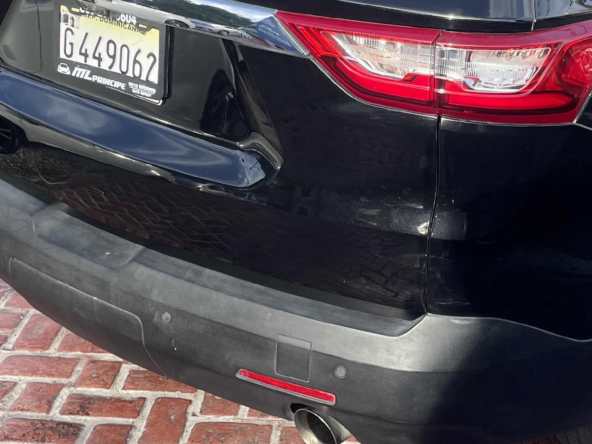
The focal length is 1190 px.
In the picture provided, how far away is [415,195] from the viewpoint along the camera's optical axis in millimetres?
2263

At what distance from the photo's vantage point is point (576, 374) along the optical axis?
8.21 ft

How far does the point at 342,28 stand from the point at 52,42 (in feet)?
2.65

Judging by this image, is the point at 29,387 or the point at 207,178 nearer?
the point at 207,178

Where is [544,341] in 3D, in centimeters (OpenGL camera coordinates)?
(51, -24, -242)

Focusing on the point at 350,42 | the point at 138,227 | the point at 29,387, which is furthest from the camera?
the point at 29,387

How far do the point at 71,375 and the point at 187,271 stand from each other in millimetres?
1156

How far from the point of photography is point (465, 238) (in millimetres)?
2275

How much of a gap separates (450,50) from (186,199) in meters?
0.68

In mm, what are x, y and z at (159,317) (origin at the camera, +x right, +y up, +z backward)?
(-285, -200, -2603)

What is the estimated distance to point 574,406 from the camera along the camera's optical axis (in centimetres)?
257

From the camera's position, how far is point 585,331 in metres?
2.48

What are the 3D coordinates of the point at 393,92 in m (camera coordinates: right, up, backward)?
(0.18, 0.24, -2.21)

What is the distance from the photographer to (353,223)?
233 cm

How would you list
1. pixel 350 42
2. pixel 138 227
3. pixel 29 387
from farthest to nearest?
1. pixel 29 387
2. pixel 138 227
3. pixel 350 42

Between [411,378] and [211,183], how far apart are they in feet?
1.85

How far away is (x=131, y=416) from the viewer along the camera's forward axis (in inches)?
135

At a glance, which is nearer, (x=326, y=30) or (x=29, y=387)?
(x=326, y=30)

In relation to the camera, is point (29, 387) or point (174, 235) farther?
point (29, 387)

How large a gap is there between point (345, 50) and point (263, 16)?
177mm

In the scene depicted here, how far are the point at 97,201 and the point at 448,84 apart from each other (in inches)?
36.5

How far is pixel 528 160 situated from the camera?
2241mm

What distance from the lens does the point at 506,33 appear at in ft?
7.10
